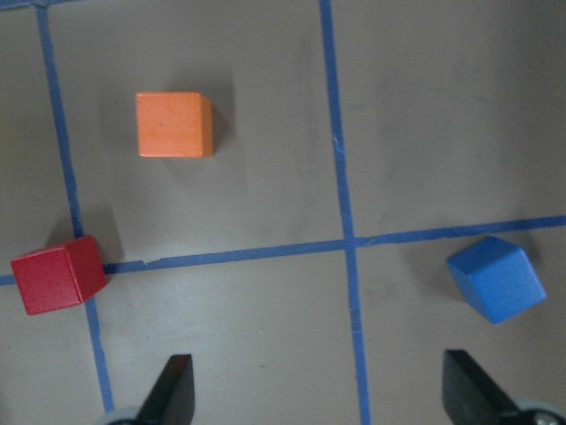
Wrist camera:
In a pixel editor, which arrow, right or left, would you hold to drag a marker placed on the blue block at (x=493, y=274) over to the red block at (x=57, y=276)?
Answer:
Left
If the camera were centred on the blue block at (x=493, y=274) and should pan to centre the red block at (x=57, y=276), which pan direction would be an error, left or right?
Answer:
Right
